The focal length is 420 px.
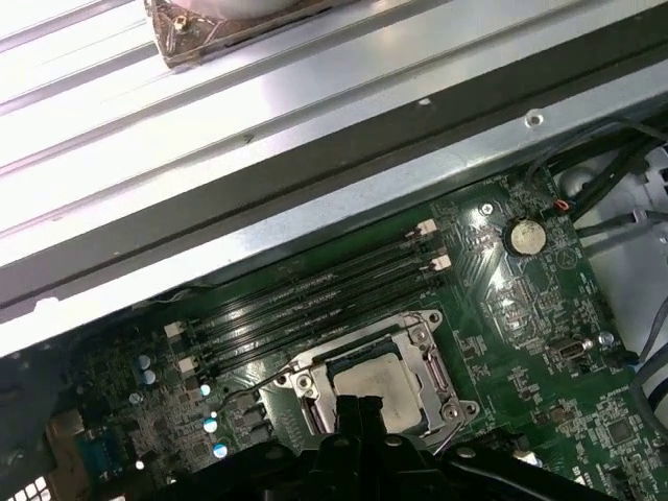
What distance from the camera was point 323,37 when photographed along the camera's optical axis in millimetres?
270

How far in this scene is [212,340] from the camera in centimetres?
23.5

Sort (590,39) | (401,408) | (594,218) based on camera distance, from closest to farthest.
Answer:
(590,39) → (401,408) → (594,218)

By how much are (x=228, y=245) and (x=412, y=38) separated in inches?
9.41

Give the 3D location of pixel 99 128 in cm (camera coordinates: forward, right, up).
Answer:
(26.7, -15.1, 8.2)

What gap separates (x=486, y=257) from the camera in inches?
9.39

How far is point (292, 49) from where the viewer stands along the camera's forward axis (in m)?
0.269

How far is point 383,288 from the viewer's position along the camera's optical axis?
9.30 inches

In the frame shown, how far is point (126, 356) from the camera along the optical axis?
0.238 m

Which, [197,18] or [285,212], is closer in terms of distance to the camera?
[285,212]

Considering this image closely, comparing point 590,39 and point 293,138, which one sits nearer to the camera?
point 590,39

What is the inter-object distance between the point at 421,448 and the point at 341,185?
7.3 centimetres

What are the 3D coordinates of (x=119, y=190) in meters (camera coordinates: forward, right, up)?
(0.269, -0.139, 0.042)

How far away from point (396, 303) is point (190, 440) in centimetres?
14.1

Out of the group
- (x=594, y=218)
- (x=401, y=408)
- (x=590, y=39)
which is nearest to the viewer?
(x=590, y=39)

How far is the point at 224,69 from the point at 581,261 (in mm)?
250

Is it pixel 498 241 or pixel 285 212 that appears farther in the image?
pixel 498 241

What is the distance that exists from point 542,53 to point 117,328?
0.786 ft

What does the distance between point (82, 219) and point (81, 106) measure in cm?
7.4

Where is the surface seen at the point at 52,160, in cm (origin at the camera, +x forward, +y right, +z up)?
(26.7, -18.1, 6.2)

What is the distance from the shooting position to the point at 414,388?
0.752ft

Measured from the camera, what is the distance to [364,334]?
23.5 cm

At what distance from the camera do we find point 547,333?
0.776 feet
